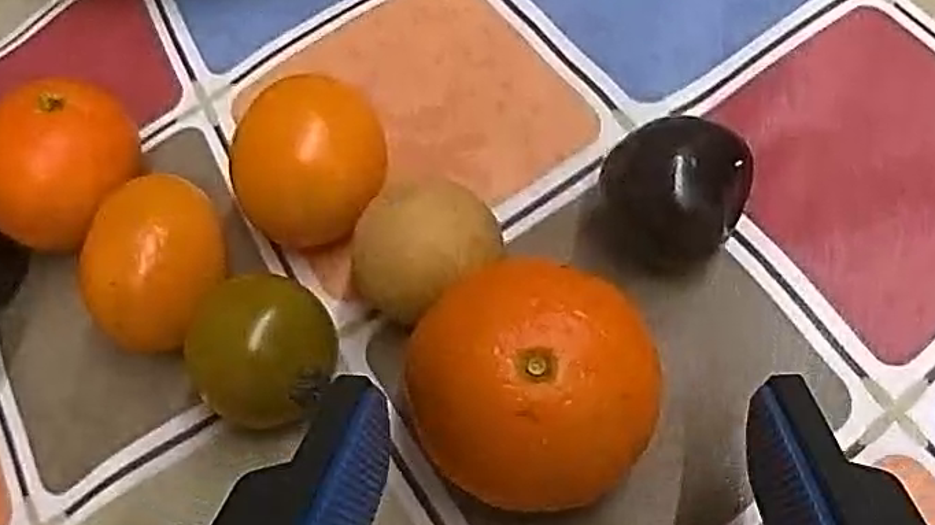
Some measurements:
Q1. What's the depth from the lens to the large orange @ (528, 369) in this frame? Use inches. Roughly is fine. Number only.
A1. 5

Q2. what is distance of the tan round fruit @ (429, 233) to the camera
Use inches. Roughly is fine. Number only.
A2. 6

